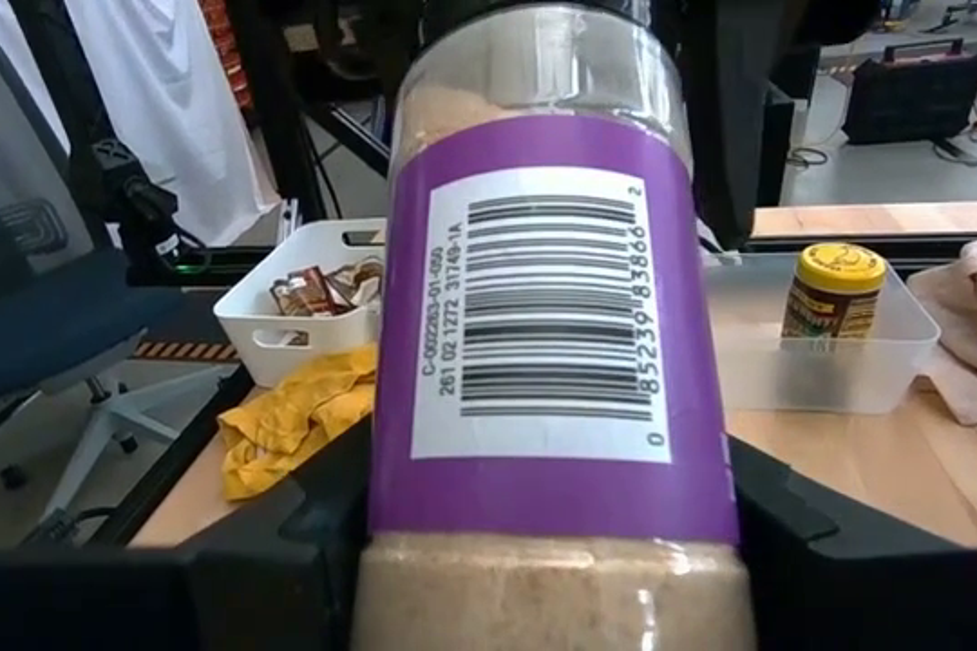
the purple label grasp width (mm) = 36
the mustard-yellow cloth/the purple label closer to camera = purple label
